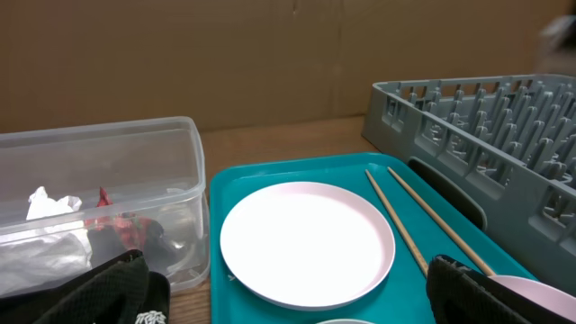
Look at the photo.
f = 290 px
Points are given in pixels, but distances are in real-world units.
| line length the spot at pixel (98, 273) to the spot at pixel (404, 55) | 70.3 cm |
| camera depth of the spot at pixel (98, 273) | 7.4 cm |
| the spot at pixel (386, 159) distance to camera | 47.7 cm |
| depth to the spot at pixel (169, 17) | 48.5 cm |
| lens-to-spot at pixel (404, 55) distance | 64.8 cm |
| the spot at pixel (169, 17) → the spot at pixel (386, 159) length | 43.1 cm |
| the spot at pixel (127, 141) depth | 36.8 cm |
